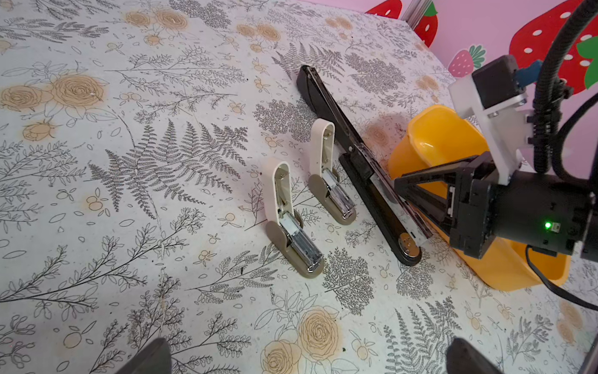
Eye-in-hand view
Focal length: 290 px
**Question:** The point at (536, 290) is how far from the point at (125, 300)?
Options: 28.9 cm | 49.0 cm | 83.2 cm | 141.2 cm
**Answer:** 49.0 cm

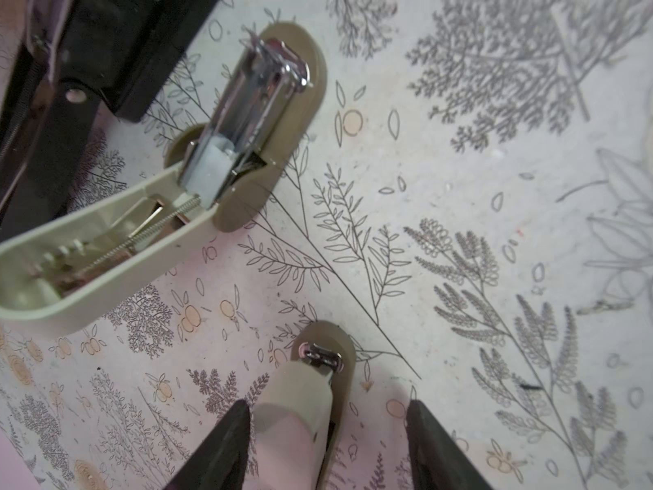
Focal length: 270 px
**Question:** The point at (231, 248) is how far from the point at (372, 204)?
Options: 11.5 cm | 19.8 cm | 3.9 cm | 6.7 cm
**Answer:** 6.7 cm

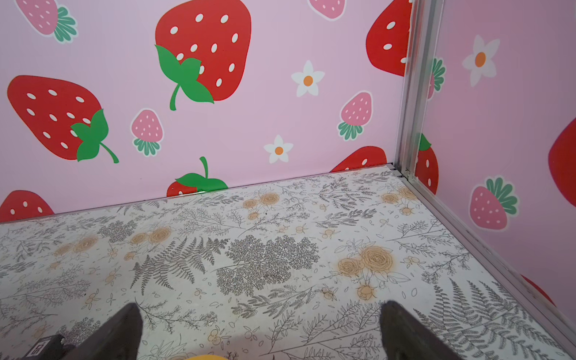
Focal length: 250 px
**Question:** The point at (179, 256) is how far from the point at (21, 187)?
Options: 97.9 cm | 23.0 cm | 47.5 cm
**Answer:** 47.5 cm

